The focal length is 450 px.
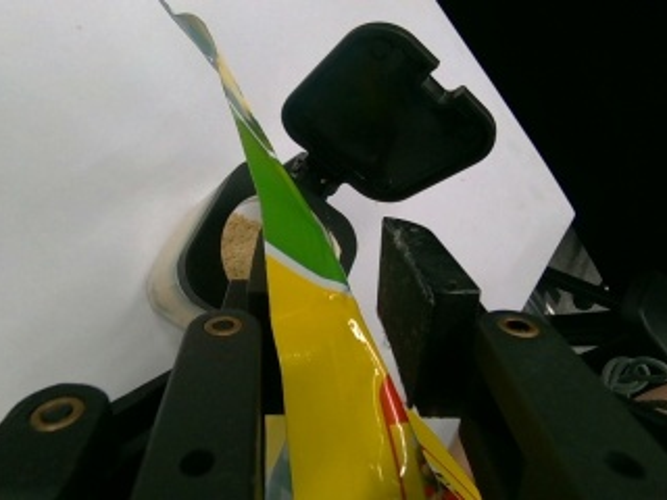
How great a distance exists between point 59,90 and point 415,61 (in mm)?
197

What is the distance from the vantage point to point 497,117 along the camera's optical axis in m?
0.457

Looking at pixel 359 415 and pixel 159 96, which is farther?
pixel 159 96

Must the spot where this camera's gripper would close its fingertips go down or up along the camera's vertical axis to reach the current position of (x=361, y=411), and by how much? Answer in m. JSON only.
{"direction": "down", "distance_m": 0.027}

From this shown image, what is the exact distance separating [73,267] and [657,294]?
0.468m

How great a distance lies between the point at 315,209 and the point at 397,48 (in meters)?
0.083

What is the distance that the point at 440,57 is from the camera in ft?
1.395

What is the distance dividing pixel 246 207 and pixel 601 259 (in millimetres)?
1432

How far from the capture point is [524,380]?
0.212ft

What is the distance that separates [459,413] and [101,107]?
252 mm

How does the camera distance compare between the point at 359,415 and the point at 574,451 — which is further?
the point at 359,415

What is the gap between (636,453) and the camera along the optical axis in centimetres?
5.4

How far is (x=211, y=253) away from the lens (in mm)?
188

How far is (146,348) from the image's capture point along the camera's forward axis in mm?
239

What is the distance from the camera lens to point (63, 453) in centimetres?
5.0

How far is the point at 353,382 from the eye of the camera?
0.084 meters

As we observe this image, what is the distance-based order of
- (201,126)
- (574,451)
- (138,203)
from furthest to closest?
(201,126)
(138,203)
(574,451)

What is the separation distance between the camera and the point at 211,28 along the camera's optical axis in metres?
0.300

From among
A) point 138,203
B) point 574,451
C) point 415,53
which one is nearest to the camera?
point 574,451

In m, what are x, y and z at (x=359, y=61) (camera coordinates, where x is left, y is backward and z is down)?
(-0.009, -0.168, -0.070)

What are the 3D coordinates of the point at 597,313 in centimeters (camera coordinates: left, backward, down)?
(-78.7, -142.0, 19.1)

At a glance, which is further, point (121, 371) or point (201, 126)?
point (201, 126)

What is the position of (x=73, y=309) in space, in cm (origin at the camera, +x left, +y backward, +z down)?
(13.4, -22.3, 3.1)

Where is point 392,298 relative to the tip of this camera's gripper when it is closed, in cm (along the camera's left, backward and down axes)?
(-1.3, 0.5, 0.9)

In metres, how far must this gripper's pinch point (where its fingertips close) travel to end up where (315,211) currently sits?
0.109

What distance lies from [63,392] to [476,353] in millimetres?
65

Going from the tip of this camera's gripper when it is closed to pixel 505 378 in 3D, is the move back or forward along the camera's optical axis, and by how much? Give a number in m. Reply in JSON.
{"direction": "back", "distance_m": 0.045}
